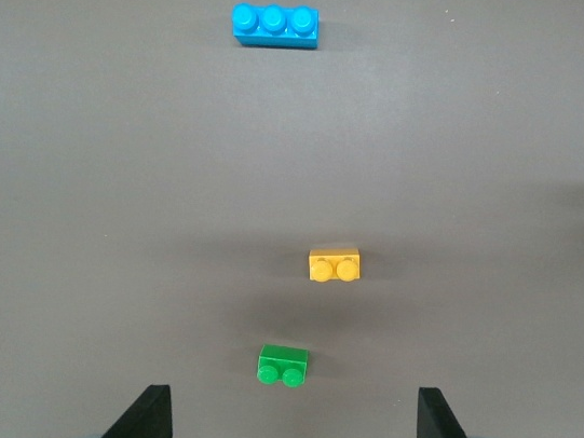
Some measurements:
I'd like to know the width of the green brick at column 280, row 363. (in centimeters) 4.1 cm.
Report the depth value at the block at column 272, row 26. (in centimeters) 45.8 cm.
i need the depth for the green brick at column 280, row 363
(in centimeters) 53.4 cm.
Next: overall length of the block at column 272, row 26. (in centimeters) 9.4 cm.
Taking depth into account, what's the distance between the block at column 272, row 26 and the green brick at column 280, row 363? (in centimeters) 40.0 cm.
